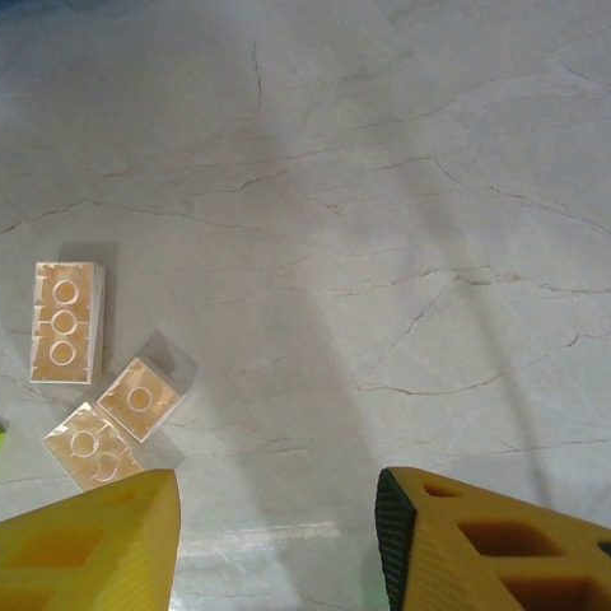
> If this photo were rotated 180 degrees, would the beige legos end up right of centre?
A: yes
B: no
A
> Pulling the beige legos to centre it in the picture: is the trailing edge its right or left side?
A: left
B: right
A
